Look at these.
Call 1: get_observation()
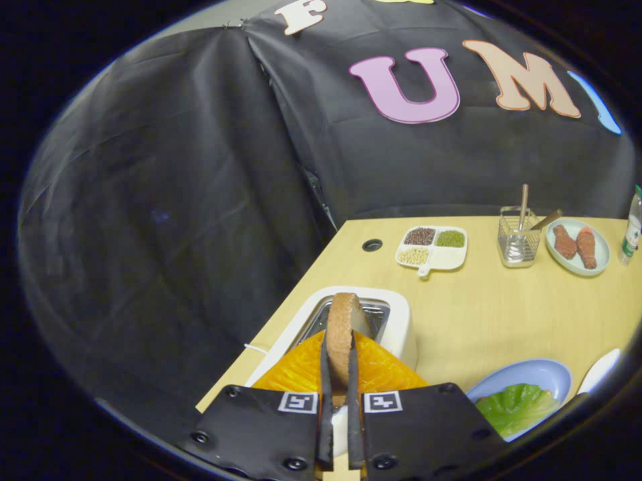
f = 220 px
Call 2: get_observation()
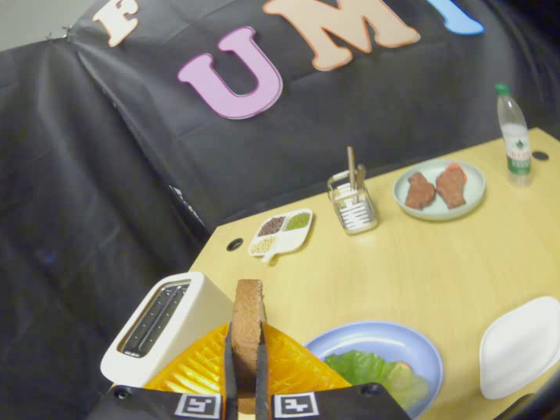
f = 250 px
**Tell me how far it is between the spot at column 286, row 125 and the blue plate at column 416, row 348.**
75.6 cm

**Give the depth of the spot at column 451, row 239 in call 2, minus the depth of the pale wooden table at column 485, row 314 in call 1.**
9.4 cm

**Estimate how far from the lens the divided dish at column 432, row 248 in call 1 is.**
47.1 cm

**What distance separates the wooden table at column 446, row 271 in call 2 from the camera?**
33.2 cm

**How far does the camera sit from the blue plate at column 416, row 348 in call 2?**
23.7 cm

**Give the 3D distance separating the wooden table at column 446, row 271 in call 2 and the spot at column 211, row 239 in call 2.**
74.5 cm

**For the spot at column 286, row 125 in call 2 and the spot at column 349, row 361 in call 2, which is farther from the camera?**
the spot at column 286, row 125 in call 2

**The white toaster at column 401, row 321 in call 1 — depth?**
17.2 cm

